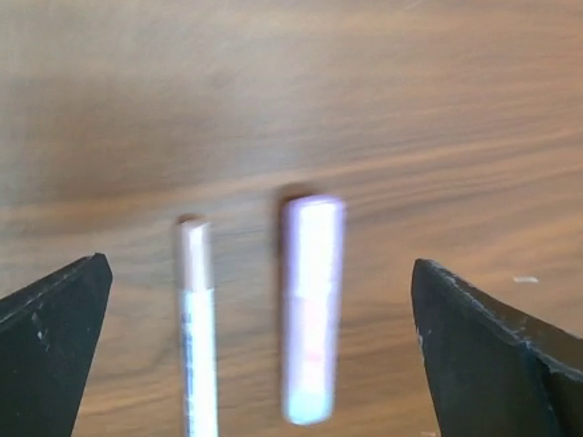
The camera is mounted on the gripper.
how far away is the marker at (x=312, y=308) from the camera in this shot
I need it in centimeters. Around 25.0 cm.
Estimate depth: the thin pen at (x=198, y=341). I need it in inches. Maybe 9.6 in.
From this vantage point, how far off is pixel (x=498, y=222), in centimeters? The depth is 30.1 cm.
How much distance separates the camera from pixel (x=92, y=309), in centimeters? Roughly 13.6 cm from the viewpoint.
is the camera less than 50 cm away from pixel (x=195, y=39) Yes
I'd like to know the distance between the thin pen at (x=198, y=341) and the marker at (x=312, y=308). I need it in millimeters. ~55 mm
